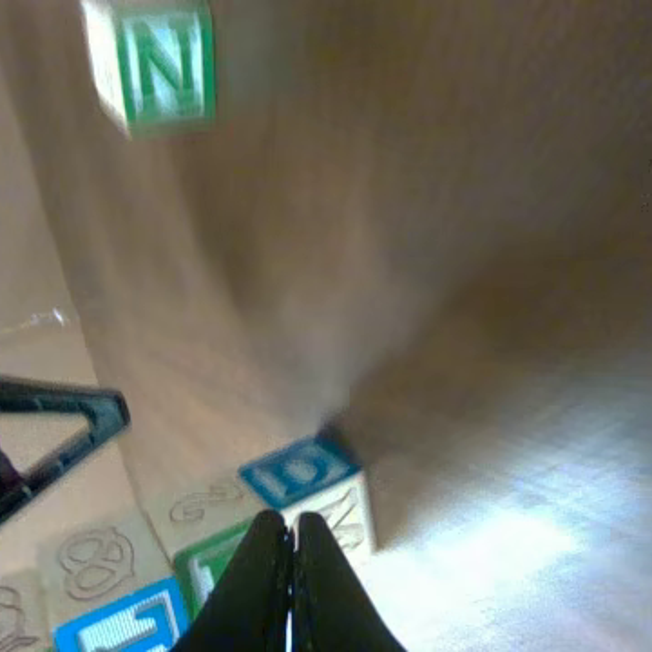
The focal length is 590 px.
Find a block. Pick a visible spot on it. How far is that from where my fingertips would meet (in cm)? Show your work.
Where the fingertips would meet: pixel (285, 540), depth ≈ 9.5 cm
Block: pixel (149, 37), depth ≈ 16.5 cm
Ahead = object depth - fingertip depth = 16.5 - 9.5 = 7.0 cm
Right of the fingertips ≈ -3.8 cm
Down from the fingertips ≈ -11.6 cm
Straight-line distance = sqrt(ahead^2 + right^2 + down^2) = sqrt(7.0^2 + (-3.8)^2 + (-11.6)^2) = 14.1 cm
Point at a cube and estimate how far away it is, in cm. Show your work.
Position in the image: (305, 479)
Opposite edges: (279, 451), (373, 546)
Size in the image = sqrt((373 - 279)^2 + (546 - 451)^2) = 134 px
True size ≈ 4.0 cm
Depth = focal length * true size / size in the image = 590 * 4.0 / 134 = 17.6 cm
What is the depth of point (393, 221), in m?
0.124
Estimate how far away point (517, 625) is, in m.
0.128
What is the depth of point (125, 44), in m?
0.163
